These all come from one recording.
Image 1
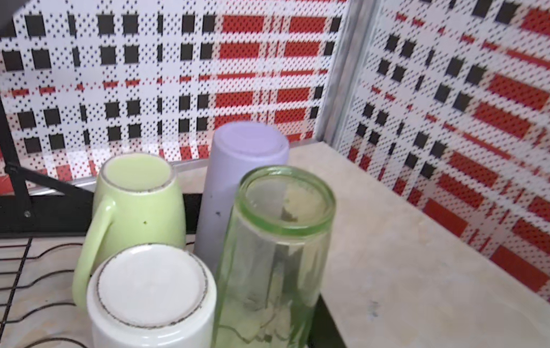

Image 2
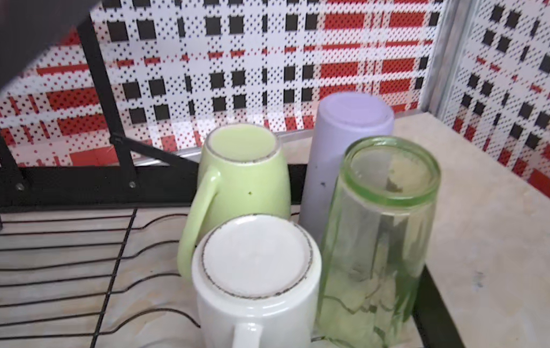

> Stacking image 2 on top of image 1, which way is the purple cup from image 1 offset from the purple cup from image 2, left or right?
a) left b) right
a)
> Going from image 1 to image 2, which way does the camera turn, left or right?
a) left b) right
a)
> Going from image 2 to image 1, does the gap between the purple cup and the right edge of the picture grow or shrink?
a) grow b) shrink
a)
